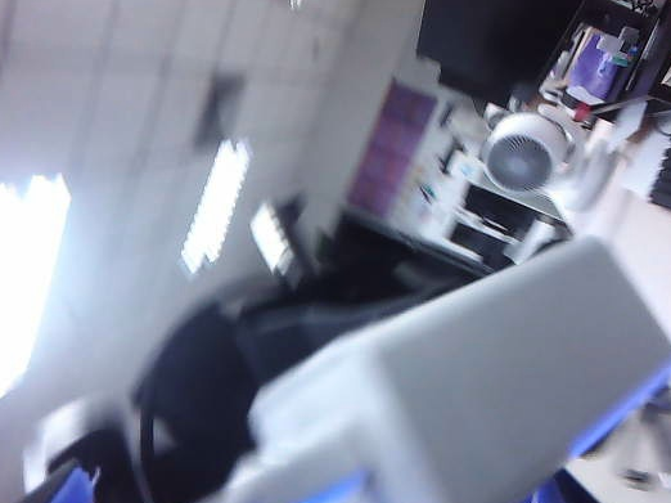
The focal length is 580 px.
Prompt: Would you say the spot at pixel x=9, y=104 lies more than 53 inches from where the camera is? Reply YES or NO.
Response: YES

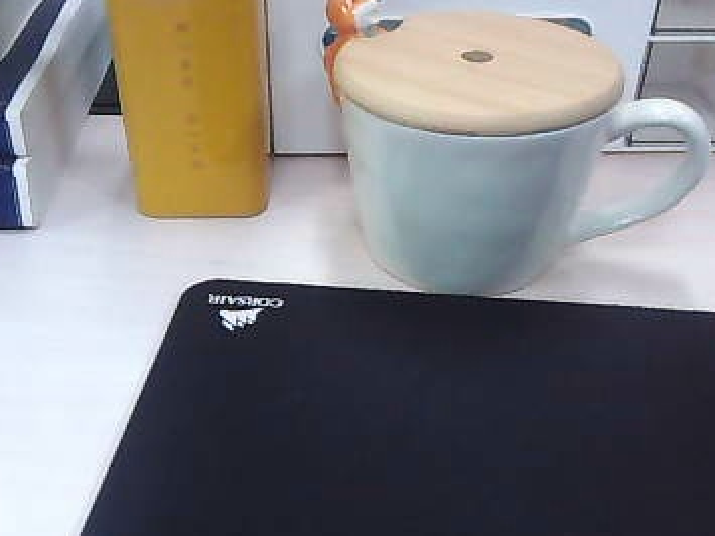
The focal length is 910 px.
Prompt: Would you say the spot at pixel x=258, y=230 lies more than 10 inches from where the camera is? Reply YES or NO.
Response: YES

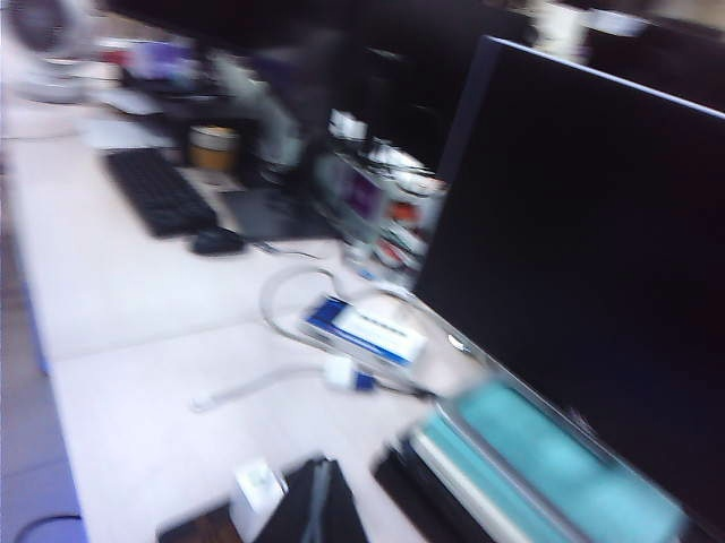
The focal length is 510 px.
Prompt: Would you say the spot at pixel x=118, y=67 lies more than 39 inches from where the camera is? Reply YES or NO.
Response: YES

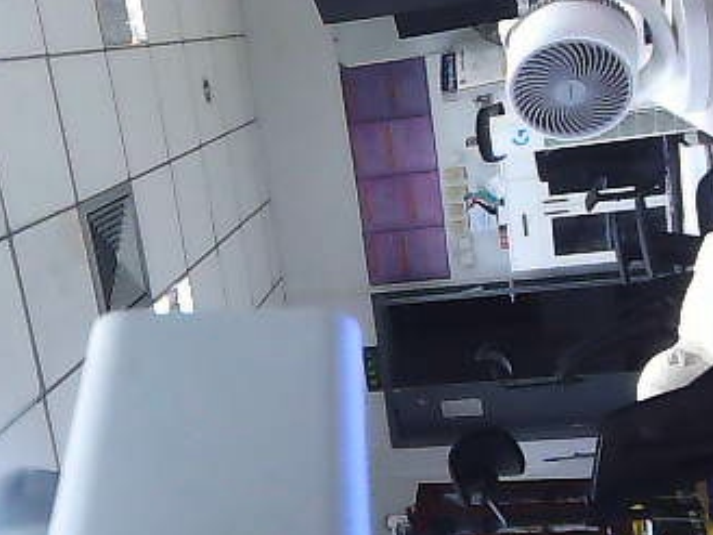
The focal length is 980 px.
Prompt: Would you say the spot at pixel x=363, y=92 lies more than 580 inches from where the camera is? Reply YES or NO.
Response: NO

